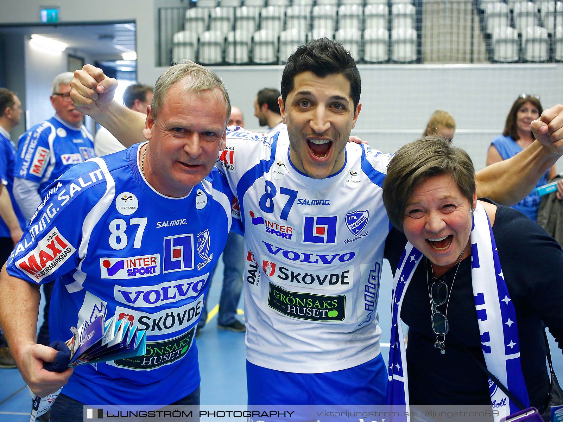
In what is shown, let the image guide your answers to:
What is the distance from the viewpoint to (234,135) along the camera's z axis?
6.77 ft

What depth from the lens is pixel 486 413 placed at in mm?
1596

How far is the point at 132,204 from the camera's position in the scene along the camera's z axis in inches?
65.3

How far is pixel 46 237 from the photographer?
157 cm

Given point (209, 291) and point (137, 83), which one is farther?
point (209, 291)

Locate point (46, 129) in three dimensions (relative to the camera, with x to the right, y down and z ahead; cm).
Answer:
(-195, -68, 405)

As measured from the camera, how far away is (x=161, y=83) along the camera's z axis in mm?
1642

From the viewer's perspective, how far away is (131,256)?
1.65 metres

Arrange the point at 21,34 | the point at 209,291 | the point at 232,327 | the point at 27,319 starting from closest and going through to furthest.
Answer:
the point at 27,319 < the point at 232,327 < the point at 209,291 < the point at 21,34

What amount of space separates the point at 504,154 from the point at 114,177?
420 cm

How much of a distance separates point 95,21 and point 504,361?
11.6m

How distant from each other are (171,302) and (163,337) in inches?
4.9

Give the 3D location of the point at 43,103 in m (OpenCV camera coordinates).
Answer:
(-7.11, -3.20, 14.54)

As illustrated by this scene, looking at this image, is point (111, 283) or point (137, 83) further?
point (137, 83)

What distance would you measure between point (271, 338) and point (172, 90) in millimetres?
999

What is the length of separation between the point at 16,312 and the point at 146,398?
0.54 m

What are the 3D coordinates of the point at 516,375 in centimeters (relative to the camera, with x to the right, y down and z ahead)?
(75, 53, 152)

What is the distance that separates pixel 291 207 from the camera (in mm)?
1850

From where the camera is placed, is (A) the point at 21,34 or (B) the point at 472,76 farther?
(A) the point at 21,34

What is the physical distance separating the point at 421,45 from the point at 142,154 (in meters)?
9.80

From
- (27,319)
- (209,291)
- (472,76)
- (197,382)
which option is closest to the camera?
(27,319)

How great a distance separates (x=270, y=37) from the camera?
10502 millimetres

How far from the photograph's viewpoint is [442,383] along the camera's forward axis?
1.64 metres
